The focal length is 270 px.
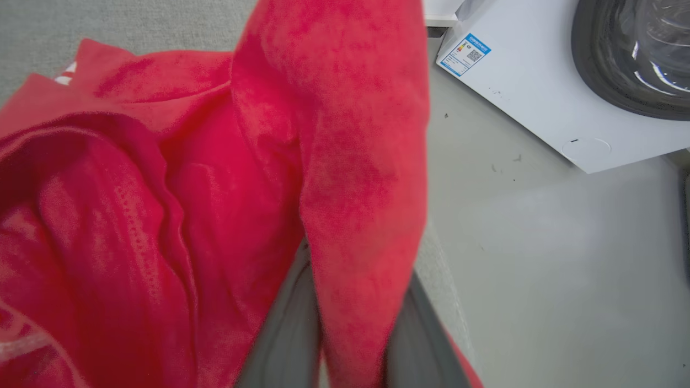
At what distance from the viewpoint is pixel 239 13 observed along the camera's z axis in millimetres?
182

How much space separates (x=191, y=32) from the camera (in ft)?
0.534

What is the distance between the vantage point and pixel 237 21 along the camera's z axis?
179 mm

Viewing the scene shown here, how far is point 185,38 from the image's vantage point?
16.0 cm

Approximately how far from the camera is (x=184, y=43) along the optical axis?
159 mm

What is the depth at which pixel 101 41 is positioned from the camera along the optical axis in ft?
0.460

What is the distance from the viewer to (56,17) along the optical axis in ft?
0.444

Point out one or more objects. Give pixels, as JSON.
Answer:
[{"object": "floor", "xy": [545, 243]}, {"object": "white washing machine", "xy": [545, 95]}]
